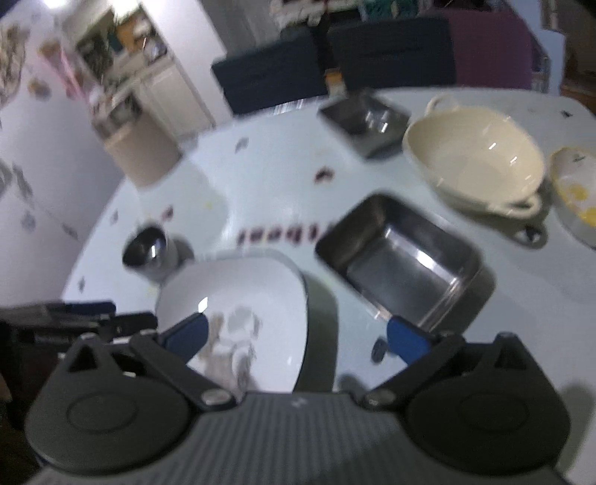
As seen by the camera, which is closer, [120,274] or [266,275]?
[266,275]

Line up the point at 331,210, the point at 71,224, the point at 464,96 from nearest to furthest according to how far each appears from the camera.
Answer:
1. the point at 331,210
2. the point at 464,96
3. the point at 71,224

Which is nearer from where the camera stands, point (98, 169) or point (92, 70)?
point (98, 169)

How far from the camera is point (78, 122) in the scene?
76.6 cm

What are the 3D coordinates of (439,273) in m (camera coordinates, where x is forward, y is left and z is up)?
(0.260, -0.144, -0.018)

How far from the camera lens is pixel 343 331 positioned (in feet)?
0.87

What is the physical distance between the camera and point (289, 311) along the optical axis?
279 millimetres

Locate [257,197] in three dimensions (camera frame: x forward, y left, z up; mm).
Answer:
(434, 65, 92)

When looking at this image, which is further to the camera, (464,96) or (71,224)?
(71,224)

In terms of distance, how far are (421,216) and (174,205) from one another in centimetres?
44.7

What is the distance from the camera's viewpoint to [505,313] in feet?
0.70

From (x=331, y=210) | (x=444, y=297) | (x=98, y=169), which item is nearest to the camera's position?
(x=444, y=297)

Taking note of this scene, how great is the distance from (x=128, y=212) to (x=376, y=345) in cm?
60.1

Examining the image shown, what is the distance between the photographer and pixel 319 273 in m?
0.31

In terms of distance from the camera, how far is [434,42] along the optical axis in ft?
1.97

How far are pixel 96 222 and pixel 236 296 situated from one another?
0.96 m

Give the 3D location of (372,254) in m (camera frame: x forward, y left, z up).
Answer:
(0.298, -0.081, 0.001)

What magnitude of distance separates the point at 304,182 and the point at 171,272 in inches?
9.37

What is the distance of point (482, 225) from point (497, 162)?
4.33 inches

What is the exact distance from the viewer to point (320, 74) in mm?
783

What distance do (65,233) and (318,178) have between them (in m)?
0.93

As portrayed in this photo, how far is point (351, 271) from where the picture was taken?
0.30 meters

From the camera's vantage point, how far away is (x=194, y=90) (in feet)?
6.43
